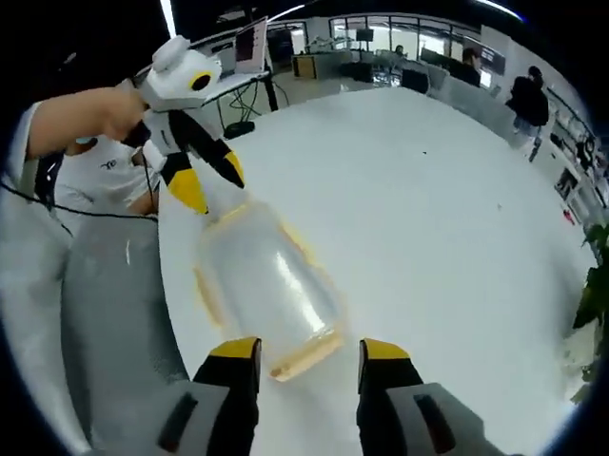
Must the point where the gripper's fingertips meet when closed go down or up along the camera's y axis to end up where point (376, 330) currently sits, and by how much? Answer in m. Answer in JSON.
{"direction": "down", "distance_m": 0.044}

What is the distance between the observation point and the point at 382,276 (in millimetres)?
236

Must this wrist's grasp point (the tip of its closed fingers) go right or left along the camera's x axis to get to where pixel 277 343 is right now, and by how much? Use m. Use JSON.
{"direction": "left", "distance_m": 0.045}

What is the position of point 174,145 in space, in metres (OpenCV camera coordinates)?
(-0.135, -0.100, 0.155)

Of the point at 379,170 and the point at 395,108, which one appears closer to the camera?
the point at 379,170

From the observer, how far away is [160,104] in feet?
0.41

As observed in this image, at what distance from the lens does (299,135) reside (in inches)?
17.89

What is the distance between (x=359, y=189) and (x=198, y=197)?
0.25 metres

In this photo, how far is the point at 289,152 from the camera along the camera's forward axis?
0.41 metres

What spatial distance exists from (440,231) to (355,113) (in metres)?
0.46

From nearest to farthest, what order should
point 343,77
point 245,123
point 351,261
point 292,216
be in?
point 351,261, point 292,216, point 245,123, point 343,77

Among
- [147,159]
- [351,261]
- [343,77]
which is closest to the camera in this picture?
[147,159]

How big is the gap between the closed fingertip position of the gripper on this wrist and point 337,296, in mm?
108

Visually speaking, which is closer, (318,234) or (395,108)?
(318,234)

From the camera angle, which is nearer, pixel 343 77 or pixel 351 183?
pixel 351 183

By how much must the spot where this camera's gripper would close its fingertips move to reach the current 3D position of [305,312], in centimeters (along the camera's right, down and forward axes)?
(-1.2, 2.6, 9.9)

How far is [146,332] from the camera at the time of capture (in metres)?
0.21

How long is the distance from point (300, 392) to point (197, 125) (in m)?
0.34

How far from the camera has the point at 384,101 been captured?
1.884ft

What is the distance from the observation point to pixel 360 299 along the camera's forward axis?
225 mm

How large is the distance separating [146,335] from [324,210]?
0.34m

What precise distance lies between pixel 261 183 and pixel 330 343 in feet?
0.98

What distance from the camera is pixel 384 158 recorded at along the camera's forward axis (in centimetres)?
36.4

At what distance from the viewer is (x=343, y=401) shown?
0.535 feet

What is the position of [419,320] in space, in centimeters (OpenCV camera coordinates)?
(13.4, 9.3, 19.8)

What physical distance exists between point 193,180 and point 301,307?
0.18m

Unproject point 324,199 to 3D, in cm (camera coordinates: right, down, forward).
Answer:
(2.9, -6.9, 31.9)
